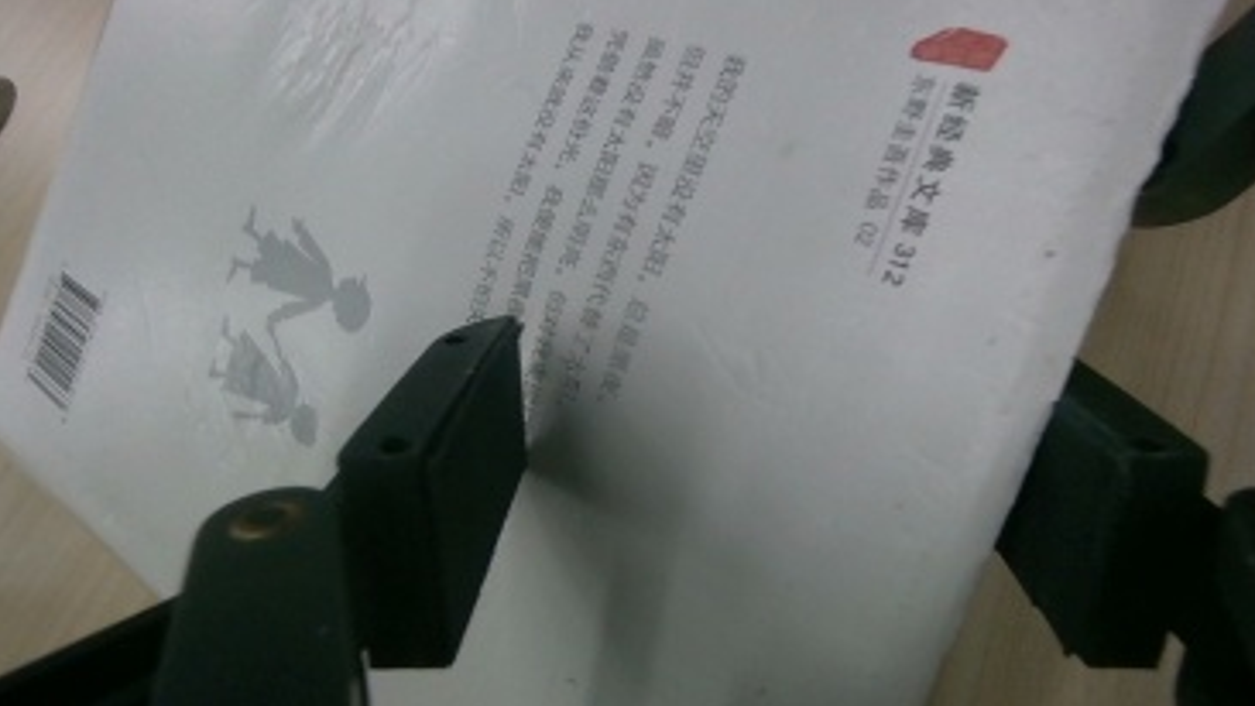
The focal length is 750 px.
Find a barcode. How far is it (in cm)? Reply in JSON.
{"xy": [73, 313], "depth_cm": 15.1}
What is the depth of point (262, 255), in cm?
12.3
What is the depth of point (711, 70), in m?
0.091
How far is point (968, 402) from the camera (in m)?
0.073
